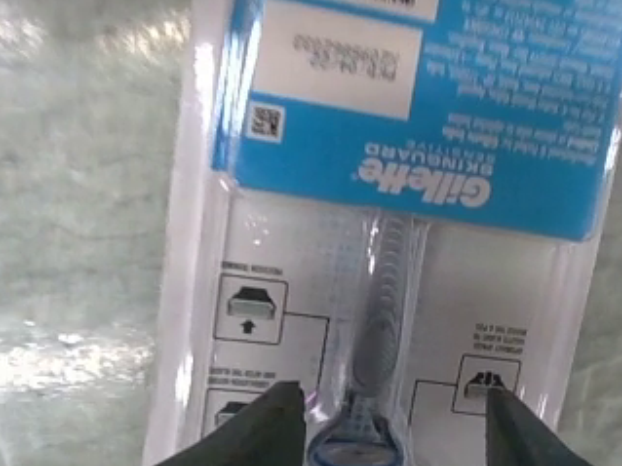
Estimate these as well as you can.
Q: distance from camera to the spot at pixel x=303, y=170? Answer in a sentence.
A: I'd say 0.161 m.
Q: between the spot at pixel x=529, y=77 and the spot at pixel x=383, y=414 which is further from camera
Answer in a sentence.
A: The spot at pixel x=383, y=414 is further away.
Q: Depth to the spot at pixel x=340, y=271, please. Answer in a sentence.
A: The camera is 0.187 m from the spot at pixel x=340, y=271.
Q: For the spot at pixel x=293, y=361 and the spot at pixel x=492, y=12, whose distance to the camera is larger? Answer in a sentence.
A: I'd go with the spot at pixel x=293, y=361.
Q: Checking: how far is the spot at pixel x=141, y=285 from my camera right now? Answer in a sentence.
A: That's 0.185 m.
